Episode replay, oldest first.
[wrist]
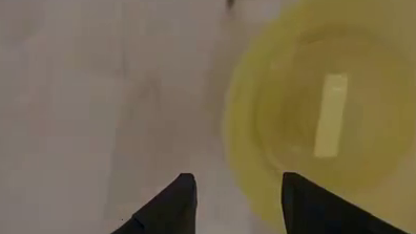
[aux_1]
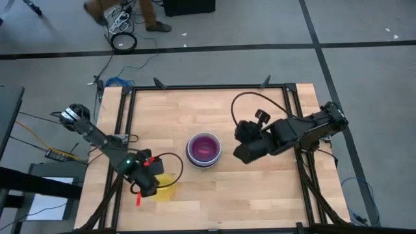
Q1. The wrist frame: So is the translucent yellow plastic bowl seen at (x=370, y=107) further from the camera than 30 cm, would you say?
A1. no

